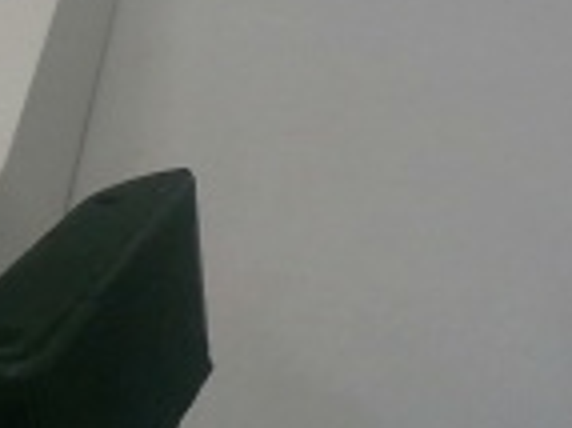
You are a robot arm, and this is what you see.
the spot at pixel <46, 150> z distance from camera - 0.211 meters.
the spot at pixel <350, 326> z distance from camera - 0.189 meters.
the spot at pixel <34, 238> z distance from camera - 0.196 meters.
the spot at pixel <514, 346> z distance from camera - 0.181 meters.
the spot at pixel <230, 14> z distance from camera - 0.279 meters.
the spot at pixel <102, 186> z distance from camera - 0.226 meters.
